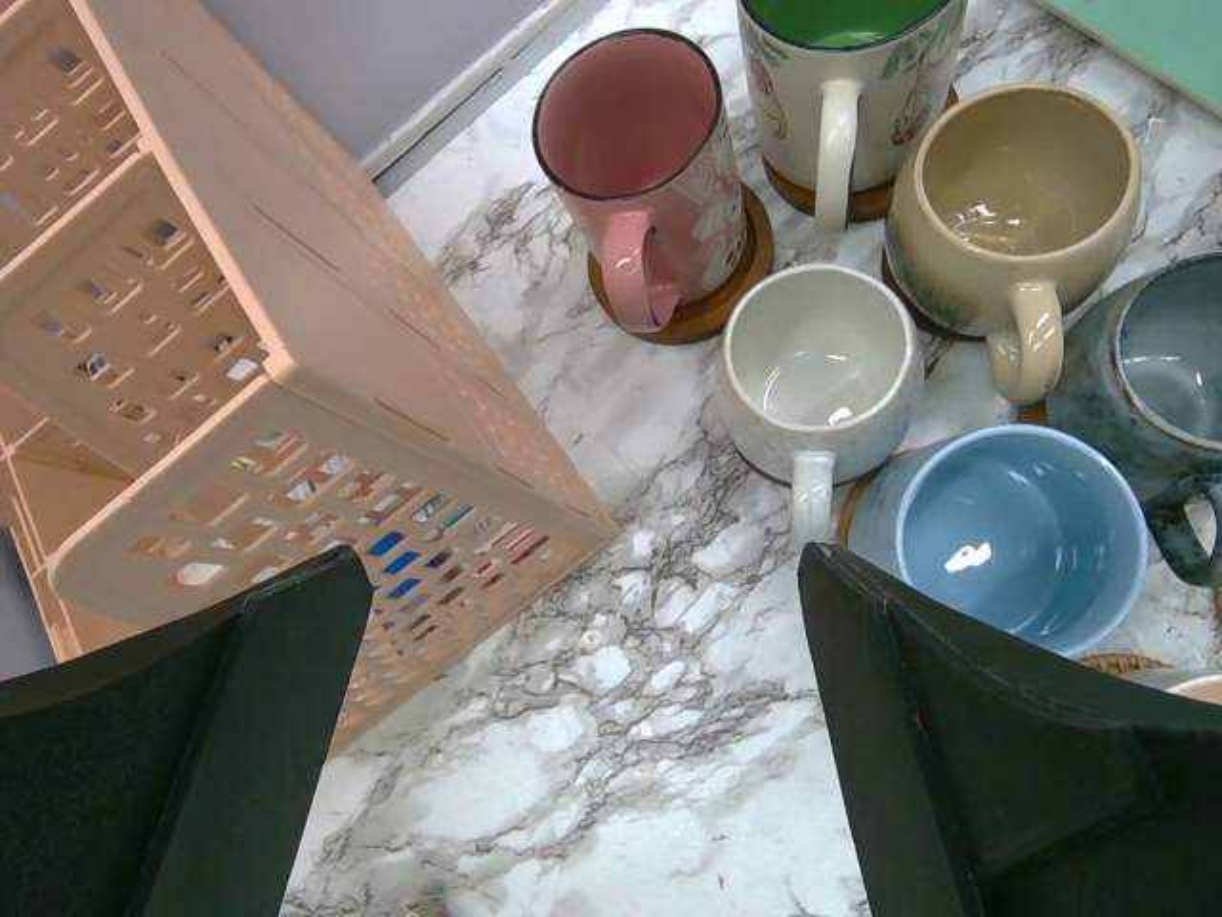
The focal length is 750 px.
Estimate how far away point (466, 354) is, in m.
0.38
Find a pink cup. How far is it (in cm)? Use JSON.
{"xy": [634, 148], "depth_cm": 37.1}
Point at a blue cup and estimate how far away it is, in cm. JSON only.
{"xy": [1012, 524], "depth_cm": 35.5}
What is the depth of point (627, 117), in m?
0.36
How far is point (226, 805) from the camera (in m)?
0.10
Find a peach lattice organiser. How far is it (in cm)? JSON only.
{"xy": [256, 386], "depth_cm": 16.2}
